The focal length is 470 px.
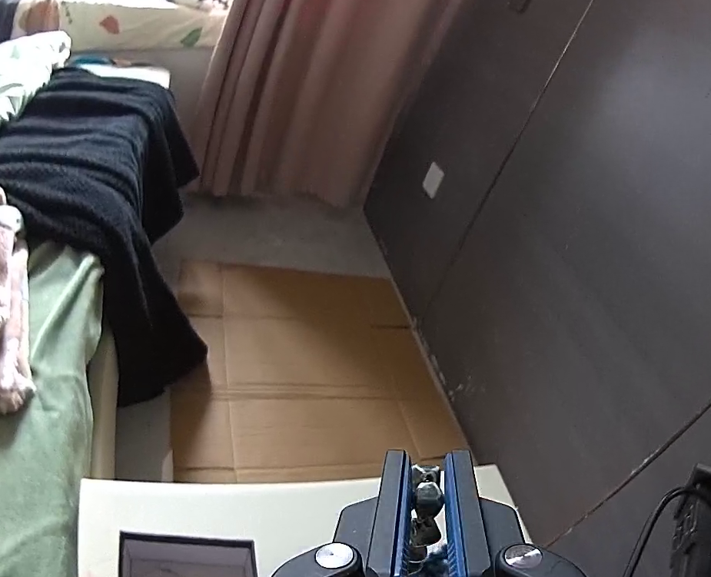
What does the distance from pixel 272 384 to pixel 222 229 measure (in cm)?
65.0

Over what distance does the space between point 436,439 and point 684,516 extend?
90.5 cm

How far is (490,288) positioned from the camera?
109.4 cm

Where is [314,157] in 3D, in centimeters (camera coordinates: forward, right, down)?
(163.6, -15.2, -46.3)

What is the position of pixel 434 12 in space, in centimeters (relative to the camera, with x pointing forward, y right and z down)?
(135.1, 22.3, -91.3)

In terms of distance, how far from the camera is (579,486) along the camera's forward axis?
2.481ft

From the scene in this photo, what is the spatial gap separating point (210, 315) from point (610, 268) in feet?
3.104

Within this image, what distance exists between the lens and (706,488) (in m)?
0.184

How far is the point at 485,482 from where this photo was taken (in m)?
0.474

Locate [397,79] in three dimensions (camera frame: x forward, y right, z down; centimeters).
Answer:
(146.9, 11.8, -70.0)

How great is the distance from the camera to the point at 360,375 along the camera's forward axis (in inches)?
46.47

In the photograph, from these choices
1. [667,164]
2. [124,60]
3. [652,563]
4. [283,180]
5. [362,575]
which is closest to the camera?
[362,575]

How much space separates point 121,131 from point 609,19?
1.035 m

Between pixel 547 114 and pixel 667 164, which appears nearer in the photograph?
pixel 667 164

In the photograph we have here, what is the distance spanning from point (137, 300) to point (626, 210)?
0.850 metres

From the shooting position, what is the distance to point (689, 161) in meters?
0.621

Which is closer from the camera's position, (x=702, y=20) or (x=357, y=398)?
(x=702, y=20)

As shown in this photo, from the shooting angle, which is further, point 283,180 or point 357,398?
point 283,180

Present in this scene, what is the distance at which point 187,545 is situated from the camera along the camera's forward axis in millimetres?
299

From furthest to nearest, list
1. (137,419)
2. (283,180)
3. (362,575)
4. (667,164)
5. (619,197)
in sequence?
(283,180)
(137,419)
(619,197)
(667,164)
(362,575)

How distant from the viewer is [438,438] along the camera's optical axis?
1085 millimetres

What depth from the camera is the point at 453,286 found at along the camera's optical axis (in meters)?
1.237

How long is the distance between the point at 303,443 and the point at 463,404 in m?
0.419
